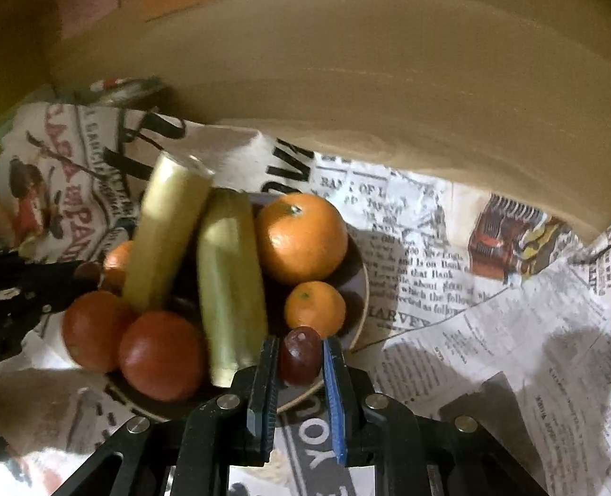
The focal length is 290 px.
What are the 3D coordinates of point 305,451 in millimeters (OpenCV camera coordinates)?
(0, 103, 123)

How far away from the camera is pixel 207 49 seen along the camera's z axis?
0.229 meters

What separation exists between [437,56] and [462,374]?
0.226m

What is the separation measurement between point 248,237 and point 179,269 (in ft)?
0.154

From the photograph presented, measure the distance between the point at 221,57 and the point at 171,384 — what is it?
0.277 metres

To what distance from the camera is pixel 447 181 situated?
0.240 m

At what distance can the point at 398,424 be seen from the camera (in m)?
0.060

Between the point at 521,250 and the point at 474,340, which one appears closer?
the point at 474,340

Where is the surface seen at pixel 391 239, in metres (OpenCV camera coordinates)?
(0.074, -0.008, 0.245)

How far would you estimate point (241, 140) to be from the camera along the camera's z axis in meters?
0.246

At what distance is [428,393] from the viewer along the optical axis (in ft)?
0.465

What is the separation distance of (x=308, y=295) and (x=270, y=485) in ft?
0.343

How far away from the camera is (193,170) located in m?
0.141

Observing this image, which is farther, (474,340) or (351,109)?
(351,109)

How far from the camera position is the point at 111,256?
176mm

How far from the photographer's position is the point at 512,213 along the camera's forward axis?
22.3cm

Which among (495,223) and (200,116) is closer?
(495,223)
